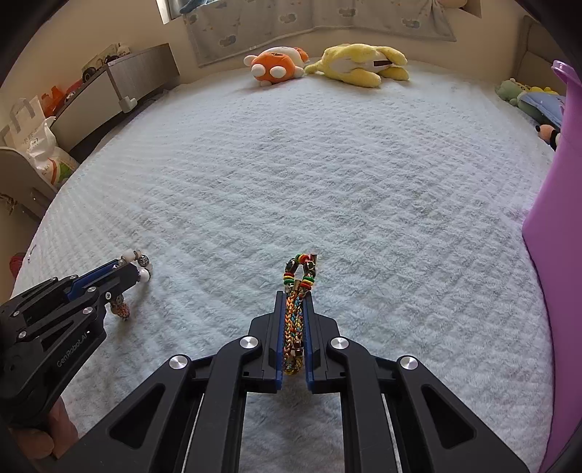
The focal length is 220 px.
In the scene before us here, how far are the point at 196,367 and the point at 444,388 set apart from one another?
0.083m

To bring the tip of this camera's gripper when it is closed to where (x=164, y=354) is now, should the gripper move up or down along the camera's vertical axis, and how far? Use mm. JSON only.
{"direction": "down", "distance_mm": 37}

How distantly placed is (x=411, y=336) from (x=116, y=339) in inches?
8.84

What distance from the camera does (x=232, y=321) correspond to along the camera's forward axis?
5.32 inches

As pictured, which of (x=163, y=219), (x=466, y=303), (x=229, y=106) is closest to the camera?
(x=466, y=303)

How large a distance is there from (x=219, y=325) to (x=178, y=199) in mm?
154

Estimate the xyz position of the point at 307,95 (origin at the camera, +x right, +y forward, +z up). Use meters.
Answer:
(0.028, 0.348, 0.288)

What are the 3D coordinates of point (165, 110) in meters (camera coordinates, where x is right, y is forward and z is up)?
(-0.382, 0.498, 0.417)

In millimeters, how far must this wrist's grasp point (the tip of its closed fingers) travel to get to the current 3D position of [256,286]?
34

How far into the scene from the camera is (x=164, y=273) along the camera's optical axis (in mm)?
165

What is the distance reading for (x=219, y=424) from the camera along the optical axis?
0.039 metres

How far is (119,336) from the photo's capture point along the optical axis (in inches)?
5.35

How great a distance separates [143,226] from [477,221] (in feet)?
1.094

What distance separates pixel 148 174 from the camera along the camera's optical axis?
10.52 inches

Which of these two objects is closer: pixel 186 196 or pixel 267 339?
pixel 267 339

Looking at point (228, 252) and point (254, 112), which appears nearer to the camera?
point (228, 252)

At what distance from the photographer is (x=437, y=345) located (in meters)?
0.107

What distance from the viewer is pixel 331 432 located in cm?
9.0

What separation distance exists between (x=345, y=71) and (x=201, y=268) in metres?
0.480

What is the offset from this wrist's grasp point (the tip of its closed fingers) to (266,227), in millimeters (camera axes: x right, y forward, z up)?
(-22, 49, 53)

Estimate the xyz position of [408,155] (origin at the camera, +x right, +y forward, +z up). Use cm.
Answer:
(12.9, 20.9, 10.3)

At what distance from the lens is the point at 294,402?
10.2 cm

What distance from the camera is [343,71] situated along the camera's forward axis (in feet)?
1.183

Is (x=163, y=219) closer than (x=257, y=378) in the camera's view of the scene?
No

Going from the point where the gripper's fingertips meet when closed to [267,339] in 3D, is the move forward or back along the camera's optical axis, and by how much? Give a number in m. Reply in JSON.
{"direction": "back", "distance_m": 0.048}

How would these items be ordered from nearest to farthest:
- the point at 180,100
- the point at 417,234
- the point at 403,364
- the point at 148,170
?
the point at 403,364 < the point at 417,234 < the point at 148,170 < the point at 180,100
